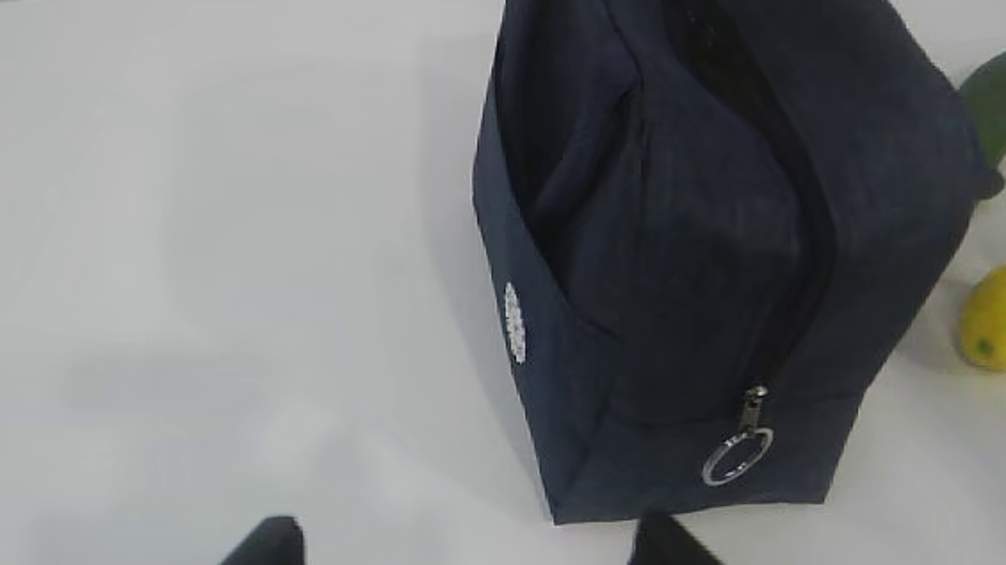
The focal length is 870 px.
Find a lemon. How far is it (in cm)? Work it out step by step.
Location: (989, 330)
Endpoints: (989, 275), (989, 368)
Apparent size = 368 - 275 = 93 px
Physical size ~ 4.3 cm
Depth = focal length * physical size / apparent size = 870 * 4.3 / 93 = 40.2 cm
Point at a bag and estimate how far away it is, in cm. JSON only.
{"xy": [730, 177], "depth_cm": 25.1}
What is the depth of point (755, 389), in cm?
29.1
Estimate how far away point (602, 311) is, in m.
0.27
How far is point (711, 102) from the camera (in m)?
0.27
